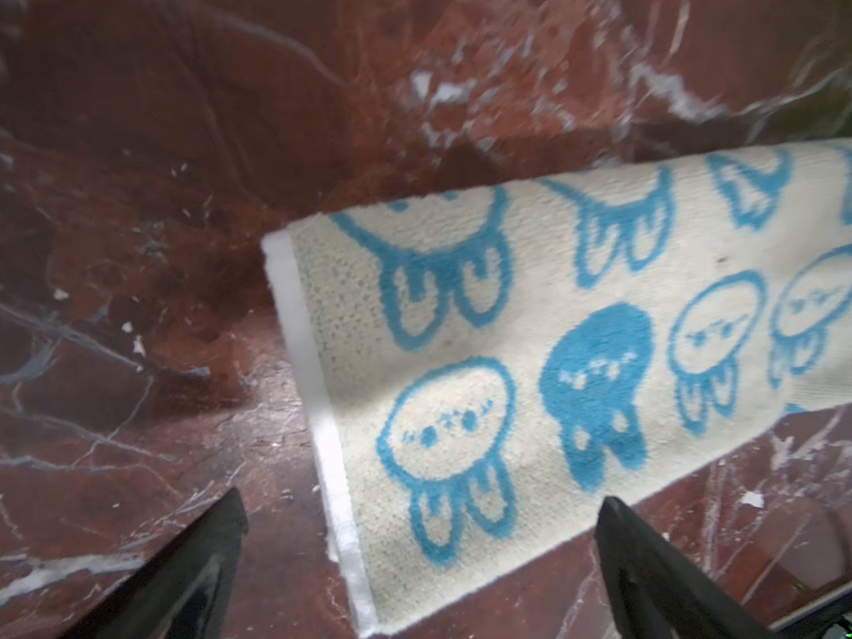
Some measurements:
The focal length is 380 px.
Prompt: What advance is still needed to bring the fingertips level with the cream-and-blue bunny cloth at (545, 339)?
Response: About 4.3cm.

Prompt: How far must the end effector travel sideways and vertically to aim directly at the cream-and-blue bunny cloth at (545, 339)?
Response: Slide 4.2cm to the right and 2.4cm up.

